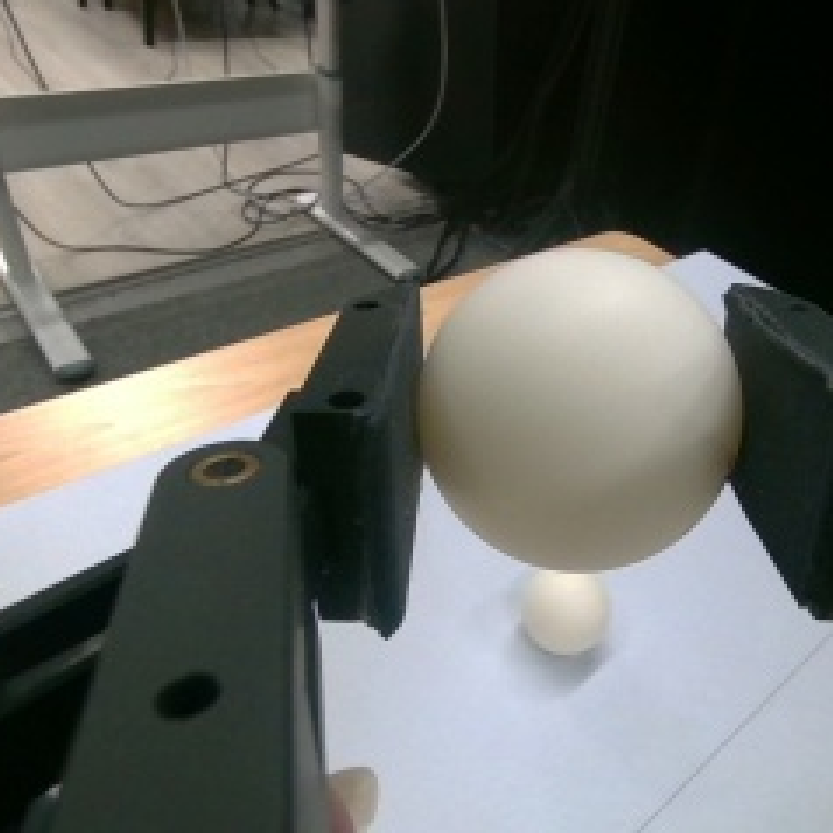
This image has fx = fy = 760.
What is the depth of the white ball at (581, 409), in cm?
10.5
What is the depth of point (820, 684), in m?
0.35
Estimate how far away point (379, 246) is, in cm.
200.9
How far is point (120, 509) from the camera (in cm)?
37.8
